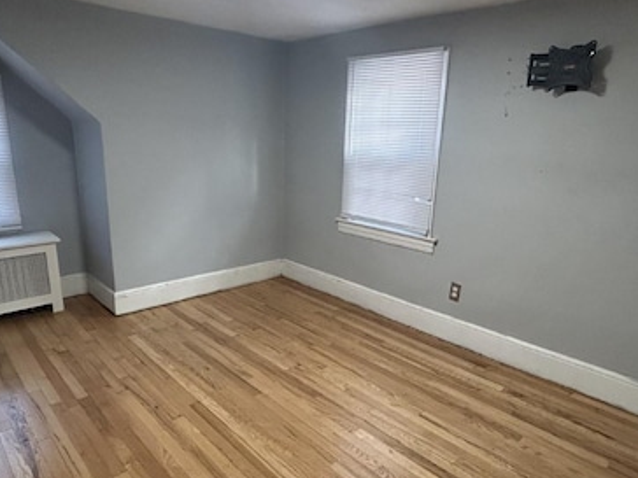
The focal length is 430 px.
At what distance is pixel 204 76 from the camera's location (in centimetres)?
358

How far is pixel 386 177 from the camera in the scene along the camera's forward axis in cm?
340

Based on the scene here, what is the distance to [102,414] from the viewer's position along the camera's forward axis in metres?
2.22

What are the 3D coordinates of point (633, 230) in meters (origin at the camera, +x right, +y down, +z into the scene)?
(1.64, -0.04, 2.24)

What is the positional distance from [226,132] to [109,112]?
97 cm

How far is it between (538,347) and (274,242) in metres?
2.60

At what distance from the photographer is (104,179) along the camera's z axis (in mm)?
3236

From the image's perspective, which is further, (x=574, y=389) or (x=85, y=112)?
(x=85, y=112)

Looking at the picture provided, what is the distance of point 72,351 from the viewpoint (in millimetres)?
2850

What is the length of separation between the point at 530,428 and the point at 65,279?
3.64 m

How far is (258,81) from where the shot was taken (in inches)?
155

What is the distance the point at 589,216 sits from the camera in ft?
7.83

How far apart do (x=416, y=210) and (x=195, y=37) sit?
2.18m

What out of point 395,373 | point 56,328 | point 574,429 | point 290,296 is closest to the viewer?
point 574,429

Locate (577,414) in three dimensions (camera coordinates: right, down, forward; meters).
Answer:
(1.41, 0.96, 2.31)

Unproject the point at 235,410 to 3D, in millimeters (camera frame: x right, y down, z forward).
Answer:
(-439, 918, 2284)

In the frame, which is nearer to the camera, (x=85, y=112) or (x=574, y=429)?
(x=574, y=429)

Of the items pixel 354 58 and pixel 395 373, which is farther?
pixel 354 58

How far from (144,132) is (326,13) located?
5.21 ft

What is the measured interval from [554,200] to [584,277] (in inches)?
18.5

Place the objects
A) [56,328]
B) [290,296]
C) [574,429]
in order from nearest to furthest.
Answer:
[574,429]
[56,328]
[290,296]

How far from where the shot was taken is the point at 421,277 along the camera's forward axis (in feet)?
10.7

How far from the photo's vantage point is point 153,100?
3.33 m
